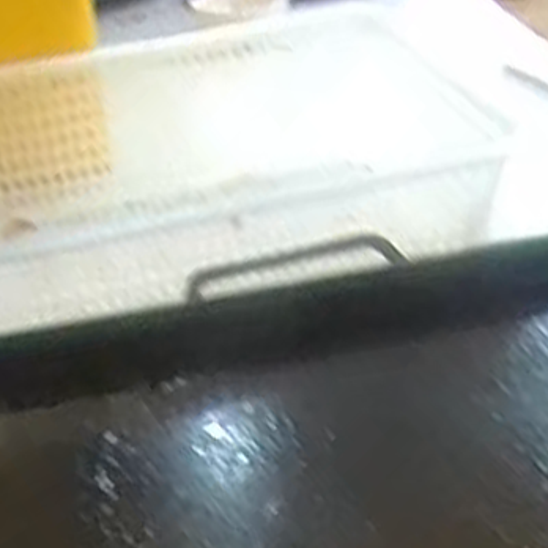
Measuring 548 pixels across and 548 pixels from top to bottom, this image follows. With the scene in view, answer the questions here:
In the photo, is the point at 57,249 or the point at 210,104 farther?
the point at 210,104

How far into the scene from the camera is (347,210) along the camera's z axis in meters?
0.830

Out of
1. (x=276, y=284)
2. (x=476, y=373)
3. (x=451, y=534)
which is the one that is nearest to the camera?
(x=451, y=534)

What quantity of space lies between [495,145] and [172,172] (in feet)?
1.158

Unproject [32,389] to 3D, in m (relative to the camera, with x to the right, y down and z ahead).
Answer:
(-0.161, 0.077, 0.775)

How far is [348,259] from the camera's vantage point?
81.2 centimetres

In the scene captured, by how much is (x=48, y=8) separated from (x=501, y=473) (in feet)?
2.497

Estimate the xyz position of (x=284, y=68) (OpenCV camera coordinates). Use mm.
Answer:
(9, -186, 1065)

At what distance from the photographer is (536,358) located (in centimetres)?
74.2

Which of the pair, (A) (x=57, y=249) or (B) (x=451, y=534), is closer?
(B) (x=451, y=534)

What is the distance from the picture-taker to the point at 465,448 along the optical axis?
0.661m

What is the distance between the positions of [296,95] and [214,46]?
0.283 ft

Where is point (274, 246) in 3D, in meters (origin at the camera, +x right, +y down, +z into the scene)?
(0.000, -0.019, 0.819)

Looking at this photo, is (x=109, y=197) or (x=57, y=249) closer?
(x=57, y=249)

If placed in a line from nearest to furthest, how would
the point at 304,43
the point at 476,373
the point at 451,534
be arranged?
the point at 451,534 → the point at 476,373 → the point at 304,43

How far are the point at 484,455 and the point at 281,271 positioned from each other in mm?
216

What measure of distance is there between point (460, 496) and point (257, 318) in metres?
0.224

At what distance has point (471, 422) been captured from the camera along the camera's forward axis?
0.677 metres

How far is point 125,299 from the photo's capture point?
33.29 inches

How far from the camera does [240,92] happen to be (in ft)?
3.532

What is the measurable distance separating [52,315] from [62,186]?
264 mm

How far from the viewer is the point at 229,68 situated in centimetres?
107.3

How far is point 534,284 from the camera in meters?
0.814
